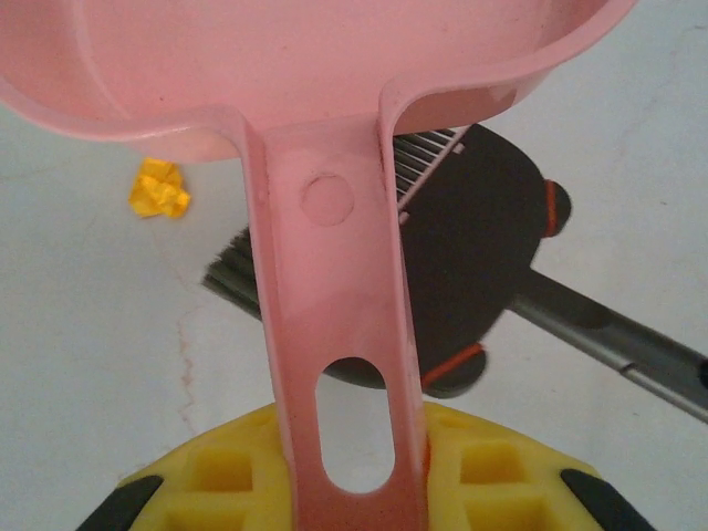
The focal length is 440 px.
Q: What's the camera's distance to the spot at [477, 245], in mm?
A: 184 mm
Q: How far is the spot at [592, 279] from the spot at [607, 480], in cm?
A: 14.0 cm
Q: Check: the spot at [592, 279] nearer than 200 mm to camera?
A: No
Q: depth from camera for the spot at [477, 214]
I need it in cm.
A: 19.2 cm
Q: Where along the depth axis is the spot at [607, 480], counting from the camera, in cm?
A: 29.0 cm
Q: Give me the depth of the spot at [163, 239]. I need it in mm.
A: 318 mm
